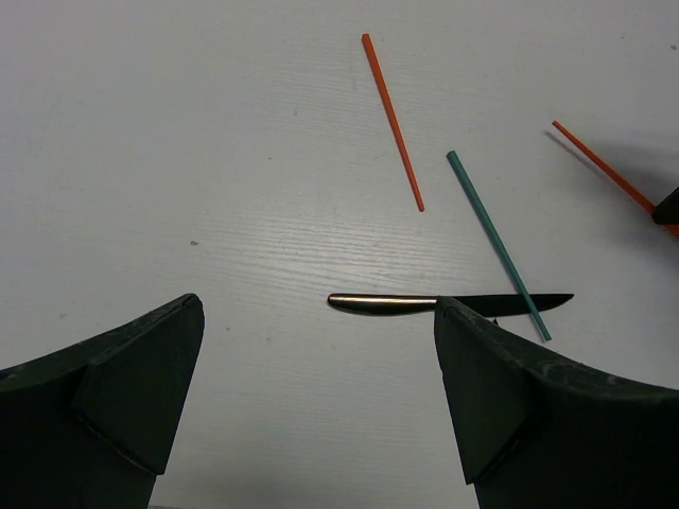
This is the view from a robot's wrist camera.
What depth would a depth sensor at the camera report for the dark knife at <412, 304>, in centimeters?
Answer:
36
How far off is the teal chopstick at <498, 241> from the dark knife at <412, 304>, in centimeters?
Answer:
10
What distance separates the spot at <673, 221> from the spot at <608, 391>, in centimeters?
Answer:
41
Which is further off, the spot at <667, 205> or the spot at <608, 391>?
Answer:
spot at <667, 205>
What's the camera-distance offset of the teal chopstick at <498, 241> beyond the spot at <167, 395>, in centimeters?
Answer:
25
